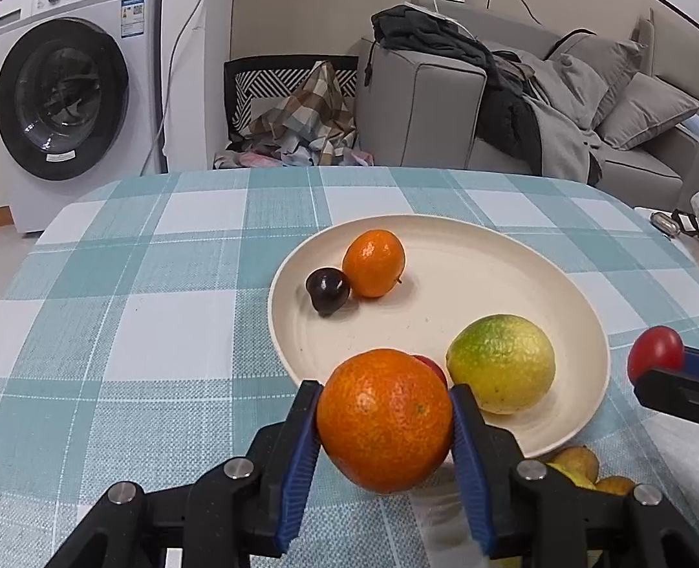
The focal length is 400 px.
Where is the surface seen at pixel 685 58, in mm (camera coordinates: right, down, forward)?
(1786, -1258, 1302)

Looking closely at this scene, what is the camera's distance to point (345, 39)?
1367mm

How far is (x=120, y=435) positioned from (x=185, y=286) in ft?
0.380

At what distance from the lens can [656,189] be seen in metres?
1.089

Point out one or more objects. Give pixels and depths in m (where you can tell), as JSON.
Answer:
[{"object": "laundry basket", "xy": [292, 104], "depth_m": 1.378}, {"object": "grey sofa", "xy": [428, 105], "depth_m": 0.859}, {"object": "washing machine", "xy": [72, 77]}, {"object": "teal checked cloth", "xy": [136, 337], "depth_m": 0.212}, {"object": "cream plate", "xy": [461, 285], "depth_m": 0.267}]

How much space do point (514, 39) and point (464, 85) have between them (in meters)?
0.855

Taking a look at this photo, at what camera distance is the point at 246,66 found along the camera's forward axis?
1332mm

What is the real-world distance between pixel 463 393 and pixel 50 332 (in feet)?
0.814

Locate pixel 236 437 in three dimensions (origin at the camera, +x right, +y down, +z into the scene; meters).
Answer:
(-0.054, 0.071, 0.171)

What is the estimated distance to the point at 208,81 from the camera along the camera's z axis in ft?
3.290

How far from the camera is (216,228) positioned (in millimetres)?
310

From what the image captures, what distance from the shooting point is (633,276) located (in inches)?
12.08

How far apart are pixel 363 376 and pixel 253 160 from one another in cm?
125.8

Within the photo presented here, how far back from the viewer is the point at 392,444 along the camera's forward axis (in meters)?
0.092

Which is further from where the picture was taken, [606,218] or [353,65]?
[353,65]

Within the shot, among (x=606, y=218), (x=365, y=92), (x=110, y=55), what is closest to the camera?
(x=606, y=218)

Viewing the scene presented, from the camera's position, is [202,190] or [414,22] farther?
[414,22]

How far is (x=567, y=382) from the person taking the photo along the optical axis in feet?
0.648
